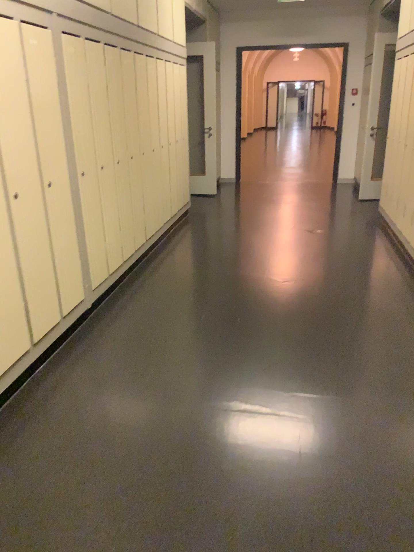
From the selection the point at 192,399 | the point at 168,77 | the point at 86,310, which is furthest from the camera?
the point at 168,77

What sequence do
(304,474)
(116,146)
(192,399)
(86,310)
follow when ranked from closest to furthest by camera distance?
(304,474)
(192,399)
(86,310)
(116,146)

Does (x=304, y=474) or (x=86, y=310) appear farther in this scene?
(x=86, y=310)

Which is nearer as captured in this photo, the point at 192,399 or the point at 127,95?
the point at 192,399

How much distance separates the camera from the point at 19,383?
2367 millimetres

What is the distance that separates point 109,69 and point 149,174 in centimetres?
113

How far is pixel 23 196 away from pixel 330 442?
183 cm

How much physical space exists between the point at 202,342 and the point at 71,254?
970 mm

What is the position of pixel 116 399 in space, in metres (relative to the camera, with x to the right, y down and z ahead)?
(-0.45, 0.64, 2.30)

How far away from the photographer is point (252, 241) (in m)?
4.74

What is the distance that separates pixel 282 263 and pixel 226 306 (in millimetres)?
1026

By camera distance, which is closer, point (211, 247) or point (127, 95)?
point (127, 95)

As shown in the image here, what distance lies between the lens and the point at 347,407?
86.5 inches

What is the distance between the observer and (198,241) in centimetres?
481

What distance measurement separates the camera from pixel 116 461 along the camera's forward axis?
6.20 feet

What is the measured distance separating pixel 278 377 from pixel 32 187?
1.61 meters

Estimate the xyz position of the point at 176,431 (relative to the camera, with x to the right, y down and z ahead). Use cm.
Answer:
(-13, 72, 206)

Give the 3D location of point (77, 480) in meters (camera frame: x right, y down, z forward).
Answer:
(-0.50, 0.82, 1.80)

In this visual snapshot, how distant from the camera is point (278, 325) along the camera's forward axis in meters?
2.99

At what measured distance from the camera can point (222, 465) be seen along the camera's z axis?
185cm

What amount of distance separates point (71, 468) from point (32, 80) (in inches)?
72.3

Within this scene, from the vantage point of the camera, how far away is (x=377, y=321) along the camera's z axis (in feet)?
9.96

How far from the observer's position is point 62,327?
274 centimetres
